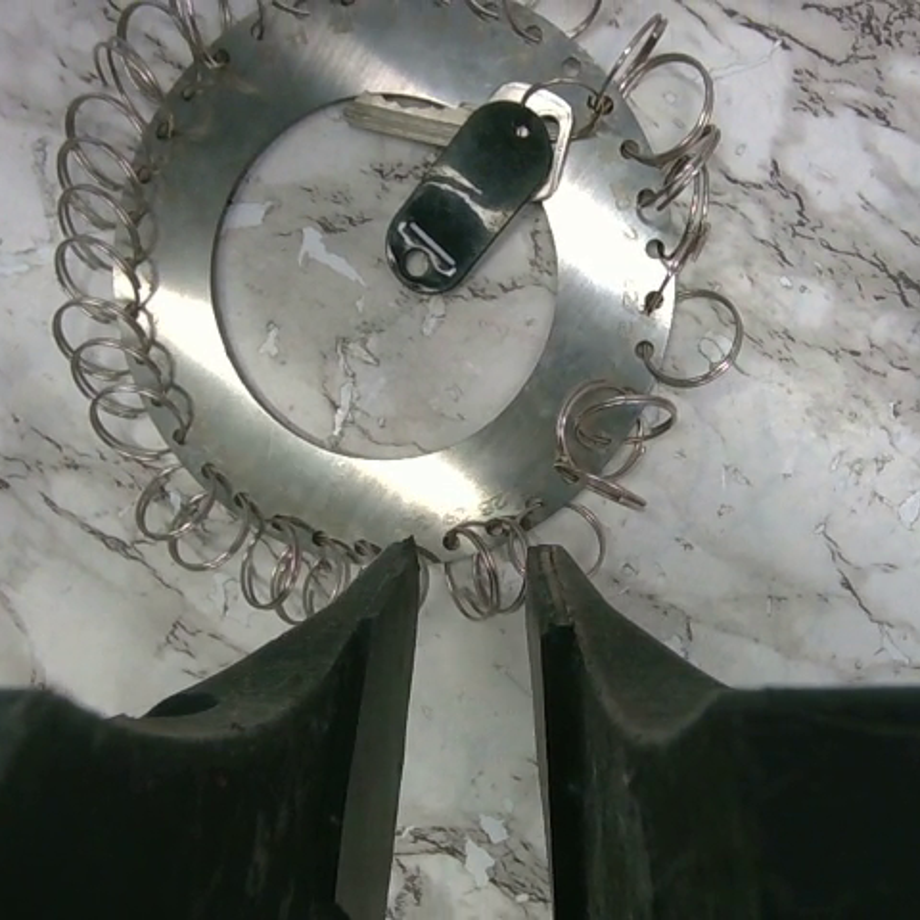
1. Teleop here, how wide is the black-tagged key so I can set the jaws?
22 mm.
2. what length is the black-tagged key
49 mm.
